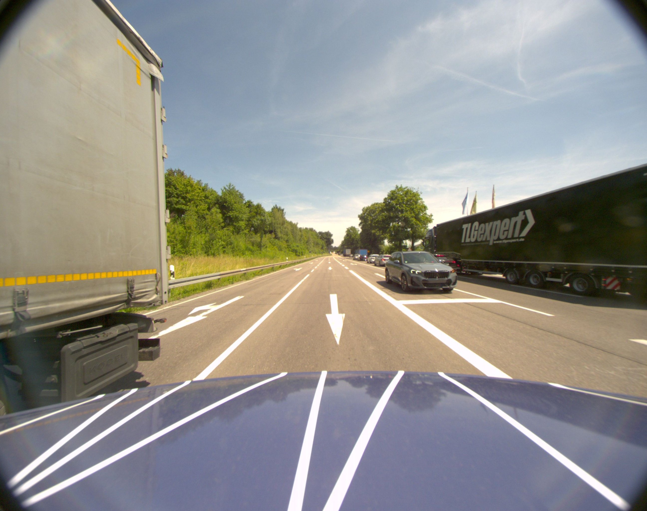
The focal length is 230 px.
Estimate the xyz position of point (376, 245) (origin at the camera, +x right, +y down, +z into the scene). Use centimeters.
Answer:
(1708, -425, 7532)

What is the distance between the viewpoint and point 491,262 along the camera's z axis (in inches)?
496

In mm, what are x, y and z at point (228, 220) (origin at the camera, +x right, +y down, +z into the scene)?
(-18869, -7264, 44672)

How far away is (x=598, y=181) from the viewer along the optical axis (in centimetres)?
747

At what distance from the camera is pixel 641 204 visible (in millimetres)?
6433

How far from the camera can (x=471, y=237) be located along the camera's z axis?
47.6 feet

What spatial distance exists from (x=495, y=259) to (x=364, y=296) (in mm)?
8396

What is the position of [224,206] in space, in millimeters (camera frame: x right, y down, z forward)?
(-19647, -10149, 44673)

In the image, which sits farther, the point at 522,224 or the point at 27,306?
the point at 522,224

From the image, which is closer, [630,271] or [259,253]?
[630,271]

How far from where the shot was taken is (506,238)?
37.7 ft

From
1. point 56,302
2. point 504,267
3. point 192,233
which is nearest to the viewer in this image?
point 56,302

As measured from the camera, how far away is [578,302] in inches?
297

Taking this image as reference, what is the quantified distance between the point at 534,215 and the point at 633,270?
398 centimetres

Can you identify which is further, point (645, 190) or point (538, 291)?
point (538, 291)

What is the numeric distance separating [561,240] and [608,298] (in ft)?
7.89

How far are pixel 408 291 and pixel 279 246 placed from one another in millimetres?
57411

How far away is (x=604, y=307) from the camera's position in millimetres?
6806

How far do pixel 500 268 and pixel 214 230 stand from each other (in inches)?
1331

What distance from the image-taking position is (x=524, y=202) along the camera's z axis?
10429 millimetres

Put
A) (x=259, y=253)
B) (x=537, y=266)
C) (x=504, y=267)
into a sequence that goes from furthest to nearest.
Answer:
1. (x=259, y=253)
2. (x=504, y=267)
3. (x=537, y=266)

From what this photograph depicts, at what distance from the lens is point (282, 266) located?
1117 inches

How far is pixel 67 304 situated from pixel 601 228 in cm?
1232
